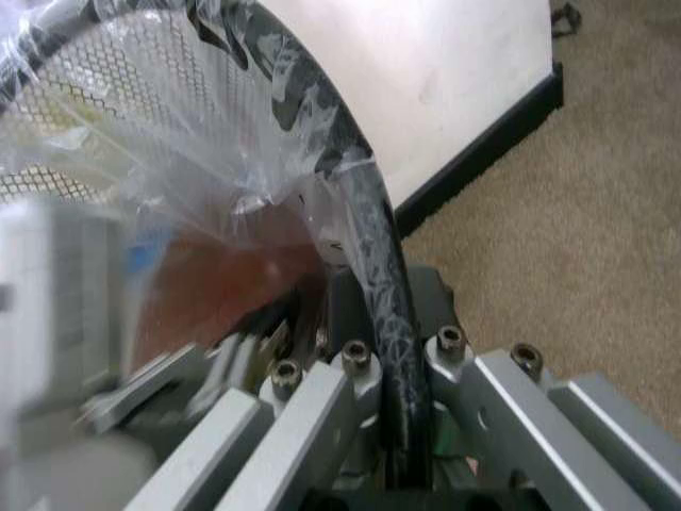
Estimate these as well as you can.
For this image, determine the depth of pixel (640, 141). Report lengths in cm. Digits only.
44.5
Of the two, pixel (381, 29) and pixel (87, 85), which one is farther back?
pixel (381, 29)
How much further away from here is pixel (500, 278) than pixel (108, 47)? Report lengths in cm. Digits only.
33.7
